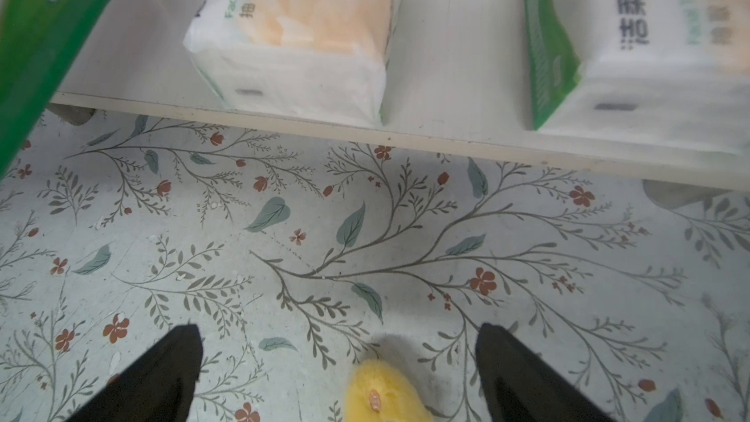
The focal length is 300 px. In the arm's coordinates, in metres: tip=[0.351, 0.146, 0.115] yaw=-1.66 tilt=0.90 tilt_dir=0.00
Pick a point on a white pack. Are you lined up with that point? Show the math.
White pack: at (286, 39)
Going straight down, the gripper lands at: (357, 333)
Error right in the image ≈ -0.019 m
Error up in the image ≈ 0.101 m
Image right, in the arm's axes = (cos(yaw), sin(yaw)) = (cos(-1.66), sin(-1.66)) = (-0.089, -0.996)
Image up, in the arm's axes = (-sin(yaw), cos(yaw)) = (0.996, -0.089)
Move = error right × image right + error up × image up = -0.019 × (-0.089, -0.996) + 0.101 × (0.996, -0.089) = (0.102, 0.010) m
Target = tip + move = (0.351, 0.146) + (0.102, 0.010) = (0.453, 0.156) m
Length of the move = √(0.102² + 0.010²) = 0.102 m
Lined up (within 0.02 m)? 0.102 ≥ 0.02, so no
